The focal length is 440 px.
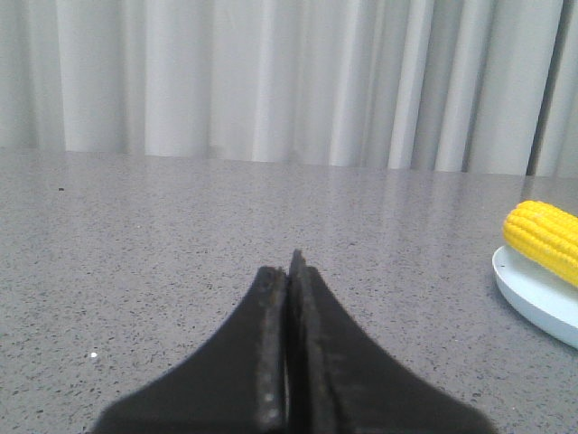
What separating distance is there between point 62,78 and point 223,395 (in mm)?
749

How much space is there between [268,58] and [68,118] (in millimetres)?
333

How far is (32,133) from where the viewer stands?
29.33 inches

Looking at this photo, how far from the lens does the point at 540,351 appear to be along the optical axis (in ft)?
0.938

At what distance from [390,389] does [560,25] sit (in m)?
0.829

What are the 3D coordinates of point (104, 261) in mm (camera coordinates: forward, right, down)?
(367, -153, 53)

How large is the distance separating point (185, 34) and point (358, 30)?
10.49 inches

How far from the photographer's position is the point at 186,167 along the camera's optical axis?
2.251ft

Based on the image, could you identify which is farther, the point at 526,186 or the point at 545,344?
the point at 526,186

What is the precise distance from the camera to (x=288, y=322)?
0.106 metres

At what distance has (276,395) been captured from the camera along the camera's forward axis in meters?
0.064

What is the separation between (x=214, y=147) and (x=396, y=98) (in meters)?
0.318

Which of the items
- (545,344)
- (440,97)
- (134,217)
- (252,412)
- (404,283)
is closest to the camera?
(252,412)

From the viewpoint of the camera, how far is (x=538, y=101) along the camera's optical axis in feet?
2.436

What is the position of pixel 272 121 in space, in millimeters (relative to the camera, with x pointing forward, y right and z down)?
(732, -29, -125)

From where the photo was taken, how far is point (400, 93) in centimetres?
73.2

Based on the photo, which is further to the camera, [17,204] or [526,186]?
[526,186]

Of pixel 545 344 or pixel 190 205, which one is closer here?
pixel 545 344

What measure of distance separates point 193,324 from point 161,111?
1.638 ft

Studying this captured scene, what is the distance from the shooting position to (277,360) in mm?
75

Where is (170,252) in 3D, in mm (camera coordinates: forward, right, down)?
(389, -105, 49)

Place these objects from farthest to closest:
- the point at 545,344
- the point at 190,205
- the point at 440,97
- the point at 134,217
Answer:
the point at 440,97
the point at 190,205
the point at 134,217
the point at 545,344

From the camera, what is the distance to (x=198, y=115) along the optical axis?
732 mm
